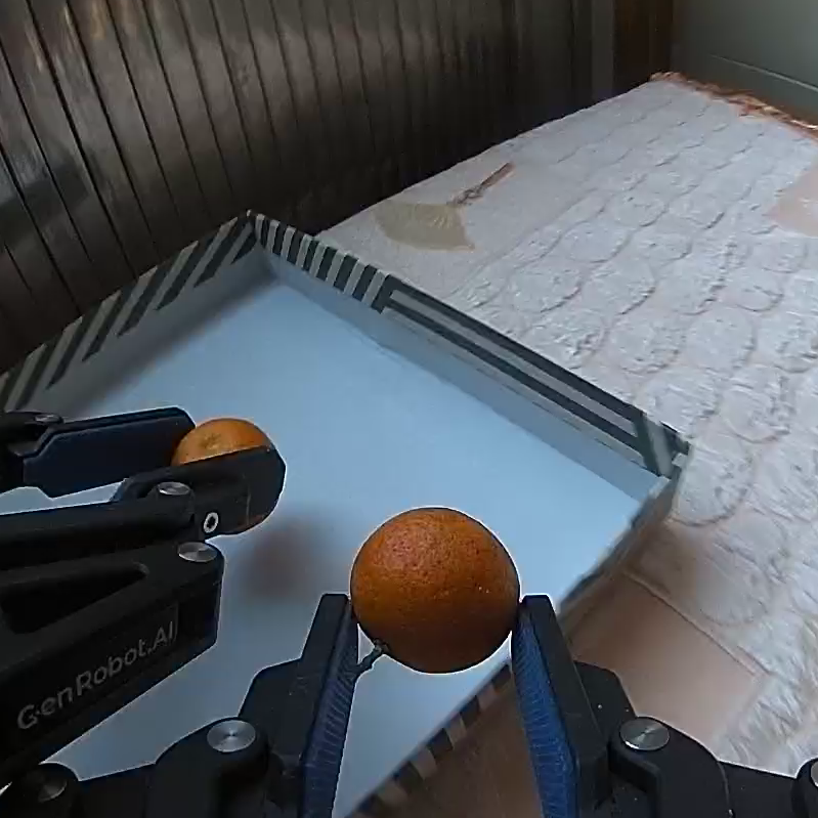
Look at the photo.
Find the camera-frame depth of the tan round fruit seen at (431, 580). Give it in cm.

11.1 cm.

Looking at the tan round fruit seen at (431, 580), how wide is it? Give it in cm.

3.1 cm.

